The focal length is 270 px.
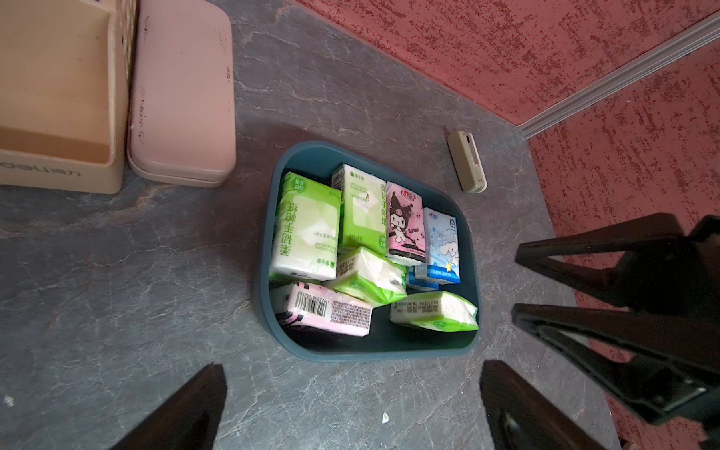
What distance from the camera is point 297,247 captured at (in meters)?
0.199

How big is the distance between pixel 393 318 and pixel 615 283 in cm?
18.3

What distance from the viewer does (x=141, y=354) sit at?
17.6 centimetres

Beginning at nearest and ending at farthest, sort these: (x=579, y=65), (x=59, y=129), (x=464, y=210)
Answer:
(x=59, y=129), (x=464, y=210), (x=579, y=65)

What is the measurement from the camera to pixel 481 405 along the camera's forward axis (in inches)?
14.05

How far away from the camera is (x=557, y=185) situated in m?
0.732

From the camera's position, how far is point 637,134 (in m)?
0.615

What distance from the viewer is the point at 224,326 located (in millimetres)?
208

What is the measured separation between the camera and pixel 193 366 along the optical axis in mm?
191

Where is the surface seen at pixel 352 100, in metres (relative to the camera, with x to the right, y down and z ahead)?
(-0.011, -0.161, 0.370)

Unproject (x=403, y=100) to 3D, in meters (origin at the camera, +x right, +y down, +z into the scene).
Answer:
(0.072, -0.192, 0.445)

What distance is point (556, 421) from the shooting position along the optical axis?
0.220 feet

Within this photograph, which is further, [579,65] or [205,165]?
[579,65]

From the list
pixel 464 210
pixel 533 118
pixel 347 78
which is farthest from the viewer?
pixel 533 118

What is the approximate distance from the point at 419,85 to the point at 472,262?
12.88 inches

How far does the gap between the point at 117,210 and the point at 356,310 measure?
188mm

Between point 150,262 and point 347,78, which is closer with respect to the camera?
point 150,262

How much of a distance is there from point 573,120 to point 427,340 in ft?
2.431

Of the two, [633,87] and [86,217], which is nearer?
[86,217]

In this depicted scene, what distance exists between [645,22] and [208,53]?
2.484ft

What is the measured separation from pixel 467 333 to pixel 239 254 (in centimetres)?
23.7

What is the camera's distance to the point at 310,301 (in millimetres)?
197

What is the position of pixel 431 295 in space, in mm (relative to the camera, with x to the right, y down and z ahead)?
(68, 63, 260)
